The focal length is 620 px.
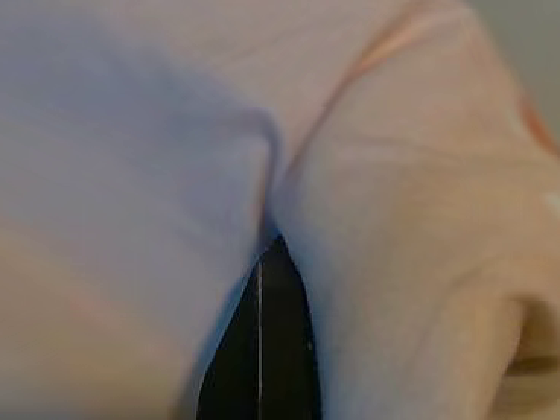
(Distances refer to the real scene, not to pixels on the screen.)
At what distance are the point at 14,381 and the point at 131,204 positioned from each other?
0.114 ft

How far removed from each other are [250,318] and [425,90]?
0.055 metres

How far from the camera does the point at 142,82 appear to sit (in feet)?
0.367

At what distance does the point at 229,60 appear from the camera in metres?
0.110

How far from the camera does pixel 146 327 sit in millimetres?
98

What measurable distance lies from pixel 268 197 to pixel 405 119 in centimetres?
2.6

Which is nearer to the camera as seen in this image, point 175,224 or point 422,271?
point 422,271

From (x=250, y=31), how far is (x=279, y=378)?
67mm

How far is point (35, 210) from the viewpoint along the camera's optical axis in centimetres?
10.8

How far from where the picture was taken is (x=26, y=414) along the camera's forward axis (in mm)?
83

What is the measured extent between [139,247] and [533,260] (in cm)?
6.2

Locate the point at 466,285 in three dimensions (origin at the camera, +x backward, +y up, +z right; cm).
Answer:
(-7.3, -0.9, 2.1)

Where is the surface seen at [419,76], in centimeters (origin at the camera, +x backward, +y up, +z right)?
(-11.3, 2.4, 2.5)

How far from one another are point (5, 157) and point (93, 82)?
2.1 cm

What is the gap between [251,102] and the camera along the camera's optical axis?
0.350ft

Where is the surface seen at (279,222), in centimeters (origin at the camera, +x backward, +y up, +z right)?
(-9.4, -0.2, 0.0)

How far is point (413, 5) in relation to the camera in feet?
0.410

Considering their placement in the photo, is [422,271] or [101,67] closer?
[422,271]

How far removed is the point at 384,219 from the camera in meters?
0.082

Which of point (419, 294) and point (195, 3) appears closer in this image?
point (419, 294)

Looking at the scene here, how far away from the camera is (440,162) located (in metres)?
0.097
